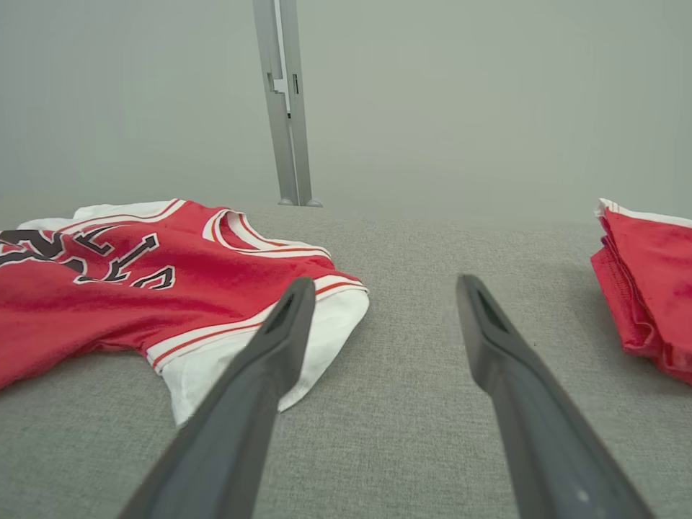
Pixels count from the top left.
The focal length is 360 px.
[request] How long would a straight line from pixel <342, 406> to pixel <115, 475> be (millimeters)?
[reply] 125 mm
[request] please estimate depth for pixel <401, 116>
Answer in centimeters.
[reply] 71.4 cm
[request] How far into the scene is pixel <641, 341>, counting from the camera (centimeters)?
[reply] 21.4 cm
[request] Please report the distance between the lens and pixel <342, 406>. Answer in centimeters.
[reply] 21.7 cm
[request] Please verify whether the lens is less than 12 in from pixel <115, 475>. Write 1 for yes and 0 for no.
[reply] 1
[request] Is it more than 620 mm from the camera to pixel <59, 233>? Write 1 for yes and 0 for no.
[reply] 0
